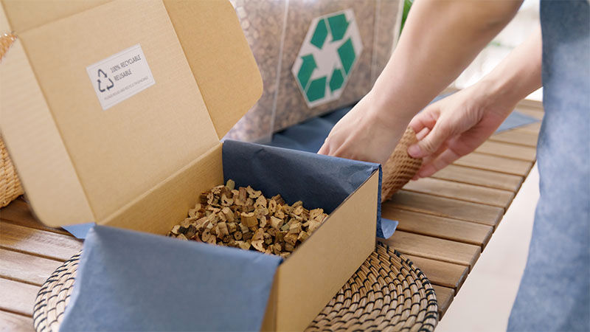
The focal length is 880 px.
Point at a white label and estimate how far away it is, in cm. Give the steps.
Pixel: (120, 76)
Edges: (94, 91), (147, 61)
Size in the image = √((147 − 94)² + (91 − 61)²) = 61 px
Actual size ≈ 7.5 cm
Distance = focal length × actual size / size in the image = 880 × 7.5 / 61 = 108.2 cm
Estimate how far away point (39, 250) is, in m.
1.234
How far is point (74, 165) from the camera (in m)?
1.029
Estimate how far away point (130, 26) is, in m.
1.129
